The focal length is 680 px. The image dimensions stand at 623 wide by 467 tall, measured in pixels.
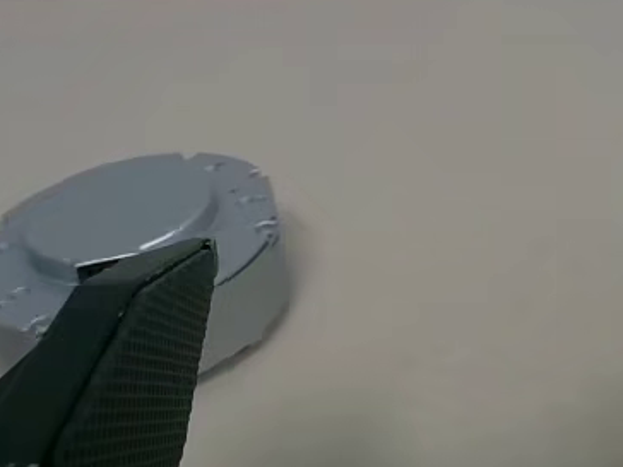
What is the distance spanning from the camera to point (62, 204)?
213 mm

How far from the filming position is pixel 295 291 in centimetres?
22.3

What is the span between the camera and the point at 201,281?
99 millimetres

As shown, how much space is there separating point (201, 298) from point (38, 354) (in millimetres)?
32

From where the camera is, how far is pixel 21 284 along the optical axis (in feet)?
0.64

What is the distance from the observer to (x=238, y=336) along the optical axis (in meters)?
0.20

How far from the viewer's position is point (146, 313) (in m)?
0.08

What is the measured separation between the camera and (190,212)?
0.20 meters

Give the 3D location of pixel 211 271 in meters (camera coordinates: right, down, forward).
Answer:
(-0.015, 0.006, 0.104)

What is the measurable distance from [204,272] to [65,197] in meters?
0.13

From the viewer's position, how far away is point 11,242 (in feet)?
0.69

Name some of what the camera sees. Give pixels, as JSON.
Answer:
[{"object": "lid", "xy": [125, 245]}]

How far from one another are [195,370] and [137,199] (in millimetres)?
120

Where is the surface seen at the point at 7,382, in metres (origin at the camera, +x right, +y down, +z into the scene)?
(-0.028, 0.014, 0.068)

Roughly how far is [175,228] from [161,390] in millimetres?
117
